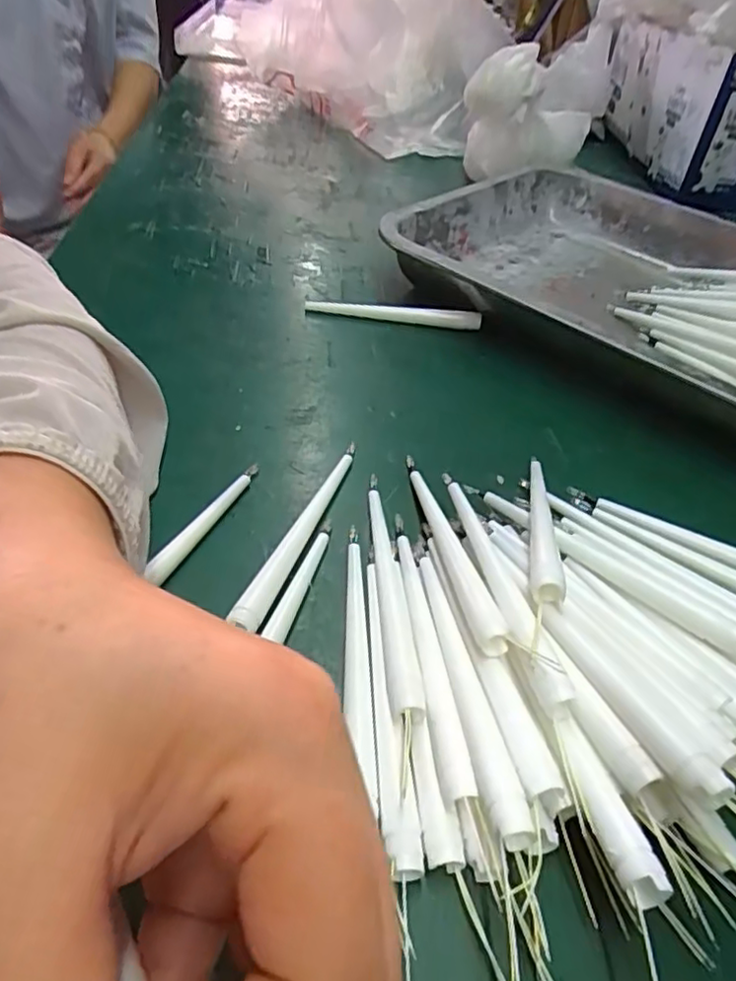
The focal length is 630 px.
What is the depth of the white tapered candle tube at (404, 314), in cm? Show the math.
Opposite edges: (304, 309), (481, 322)
True size: about 11.5 cm
Size in the image = sqrt((481 - 304)^2 + (322 - 309)^2) = 177 px
Distance from the camera = focal length * true size / size in the image = 630 * 11.5 / 177 = 40.9 cm
